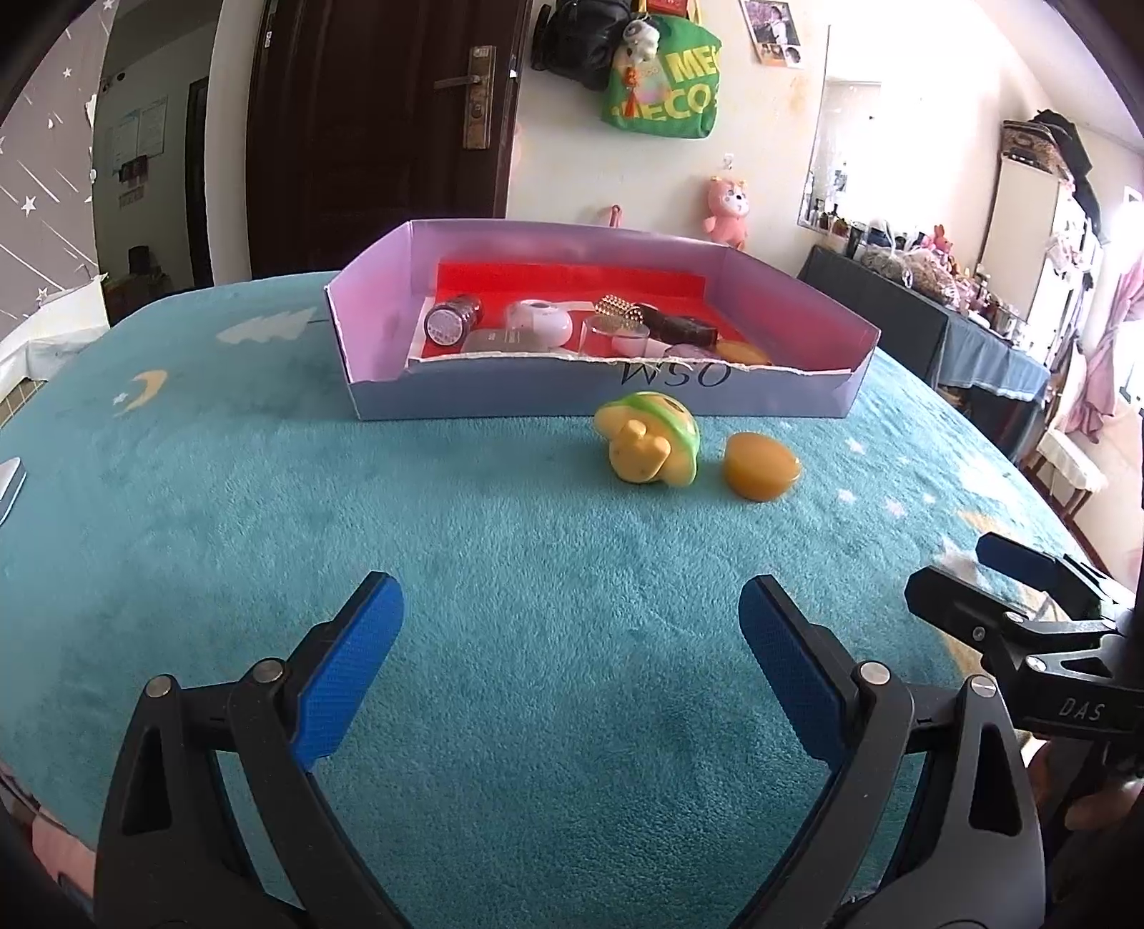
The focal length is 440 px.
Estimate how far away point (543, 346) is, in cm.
23.5
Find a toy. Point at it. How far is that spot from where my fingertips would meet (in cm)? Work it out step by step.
Where the fingertips would meet: at (567, 570), depth ≈ 13.1 cm
Toy: at (649, 447), depth ≈ 16.0 cm
Forward = object depth - fingertip depth = 16.0 - 13.1 = 2.9 cm
Right of the fingertips ≈ 3.0 cm
Down from the fingertips ≈ -3.8 cm
Distance = √(forward² + right² + down²) = √(2.9² + 3.0² + (-3.8)²) = 5.6 cm
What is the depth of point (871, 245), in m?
1.160
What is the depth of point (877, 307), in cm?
102.7
